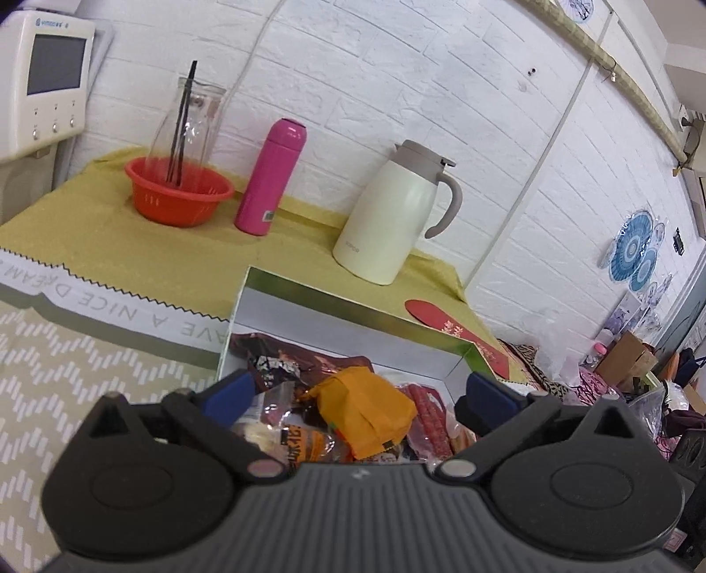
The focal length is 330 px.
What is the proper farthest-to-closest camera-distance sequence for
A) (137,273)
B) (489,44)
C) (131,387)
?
(489,44)
(137,273)
(131,387)

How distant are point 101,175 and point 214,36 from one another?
1.010 feet

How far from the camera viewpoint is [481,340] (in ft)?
1.95

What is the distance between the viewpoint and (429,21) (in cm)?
45.4

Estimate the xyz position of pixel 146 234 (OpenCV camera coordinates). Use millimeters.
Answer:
(-284, -76, 357)

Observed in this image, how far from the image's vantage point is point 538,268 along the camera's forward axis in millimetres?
854

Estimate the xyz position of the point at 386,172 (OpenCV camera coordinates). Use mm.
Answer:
(39, -207, 538)

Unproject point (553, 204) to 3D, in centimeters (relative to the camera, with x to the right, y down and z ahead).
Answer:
(50.6, -23.5, 74.8)

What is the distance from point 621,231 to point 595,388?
595 mm

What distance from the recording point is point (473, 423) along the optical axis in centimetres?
12.4

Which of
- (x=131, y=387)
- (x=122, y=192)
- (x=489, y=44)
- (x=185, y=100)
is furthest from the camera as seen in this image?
(x=489, y=44)

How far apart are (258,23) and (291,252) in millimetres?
422

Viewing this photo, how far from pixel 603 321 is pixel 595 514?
146.9 cm

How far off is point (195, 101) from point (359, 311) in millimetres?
359

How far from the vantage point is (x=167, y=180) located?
15.72 inches

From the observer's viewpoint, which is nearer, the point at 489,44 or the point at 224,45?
the point at 224,45

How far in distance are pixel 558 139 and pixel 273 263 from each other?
0.72m

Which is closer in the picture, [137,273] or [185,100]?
[137,273]

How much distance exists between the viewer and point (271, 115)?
0.50m

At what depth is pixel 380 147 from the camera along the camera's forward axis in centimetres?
58.3

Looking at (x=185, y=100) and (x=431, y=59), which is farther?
(x=431, y=59)

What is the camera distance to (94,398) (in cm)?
16.3

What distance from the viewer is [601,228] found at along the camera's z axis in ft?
2.77
